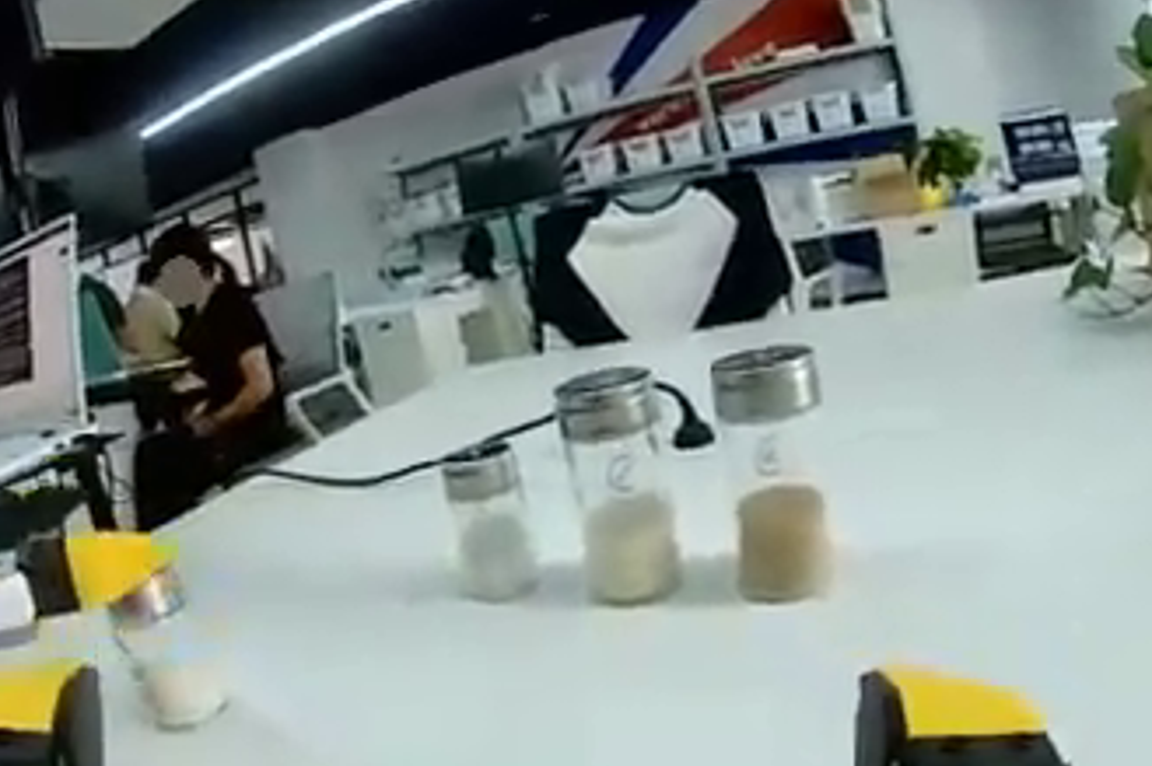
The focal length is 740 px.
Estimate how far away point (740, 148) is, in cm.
468.4
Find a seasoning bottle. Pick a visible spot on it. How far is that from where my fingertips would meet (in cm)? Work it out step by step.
Where the fingertips would meet: pixel (538, 647), depth ≈ 12.8 cm
Seasoning bottle: pixel (632, 550), depth ≈ 37.4 cm
Forward = object depth − fingertip depth = 37.4 − 12.8 = 24.6 cm
Right of the fingertips ≈ 7.0 cm
Down from the fingertips ≈ 5.3 cm
Distance = √(forward² + right² + down²) = √(24.6² + 7.0² + 5.3²) = 26.1 cm
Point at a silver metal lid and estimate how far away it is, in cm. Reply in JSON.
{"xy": [772, 383], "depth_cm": 32.2}
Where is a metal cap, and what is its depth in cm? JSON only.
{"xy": [474, 473], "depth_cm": 41.4}
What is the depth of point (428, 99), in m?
5.618
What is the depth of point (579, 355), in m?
1.238
